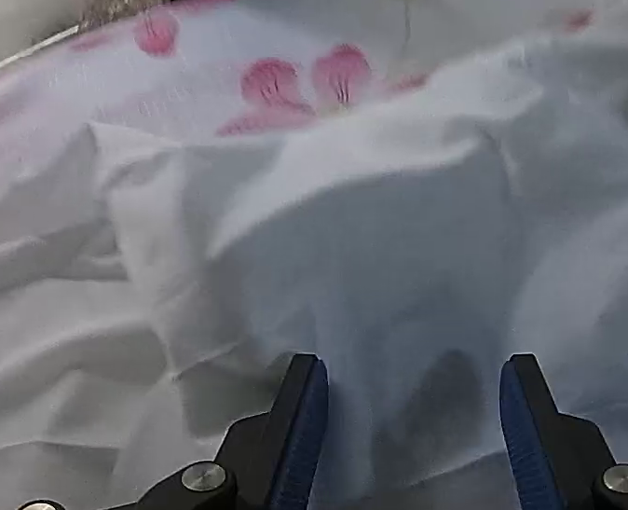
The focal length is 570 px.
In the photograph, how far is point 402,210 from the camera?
0.451ft

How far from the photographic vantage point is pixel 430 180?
13.8 cm

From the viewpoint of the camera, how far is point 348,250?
13.6cm

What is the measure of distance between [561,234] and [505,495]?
68 millimetres

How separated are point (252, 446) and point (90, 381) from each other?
9.6 centimetres

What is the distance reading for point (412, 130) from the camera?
15.1cm

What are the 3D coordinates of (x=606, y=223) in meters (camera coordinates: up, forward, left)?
(0.007, 0.131, -0.073)

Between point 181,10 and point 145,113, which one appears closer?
point 145,113

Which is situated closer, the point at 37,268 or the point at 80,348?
the point at 80,348

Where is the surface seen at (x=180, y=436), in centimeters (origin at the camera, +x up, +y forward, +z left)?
(-4.8, 14.5, 3.7)

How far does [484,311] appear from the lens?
13.6cm

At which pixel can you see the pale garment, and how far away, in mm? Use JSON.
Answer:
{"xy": [496, 224], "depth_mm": 138}

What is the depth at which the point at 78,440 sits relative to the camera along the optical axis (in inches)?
6.11

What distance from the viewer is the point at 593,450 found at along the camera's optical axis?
8.1 cm

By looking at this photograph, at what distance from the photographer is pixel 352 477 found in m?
0.131

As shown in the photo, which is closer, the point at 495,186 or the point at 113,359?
the point at 495,186

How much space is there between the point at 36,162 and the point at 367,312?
18.1cm

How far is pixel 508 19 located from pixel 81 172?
218 millimetres
